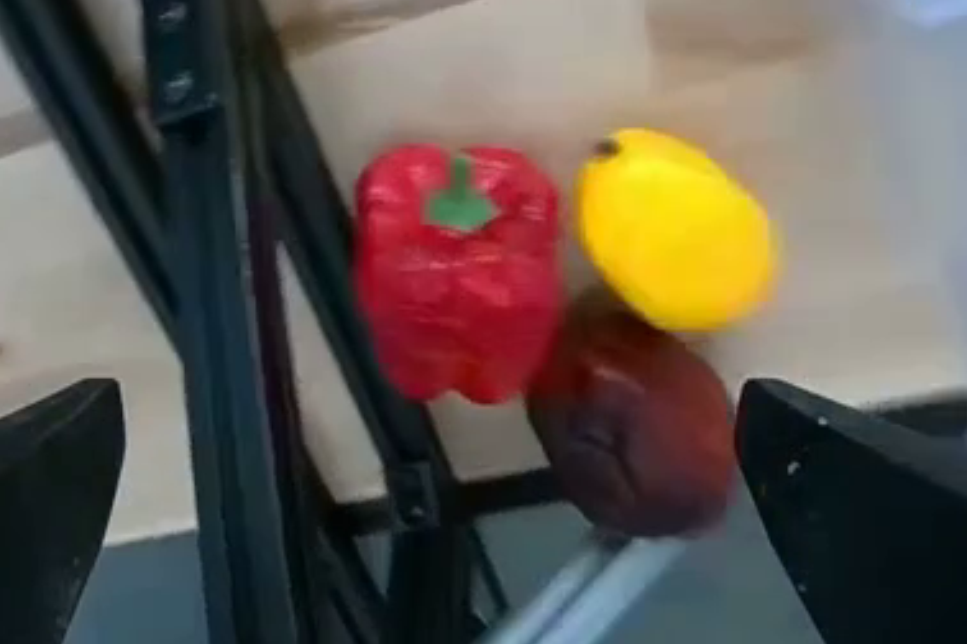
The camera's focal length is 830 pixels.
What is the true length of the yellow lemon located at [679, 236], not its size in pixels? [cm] 6.8
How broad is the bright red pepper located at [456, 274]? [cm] 6.1
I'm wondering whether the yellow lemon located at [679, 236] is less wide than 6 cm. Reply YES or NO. YES
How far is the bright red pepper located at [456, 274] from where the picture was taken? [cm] 24.4
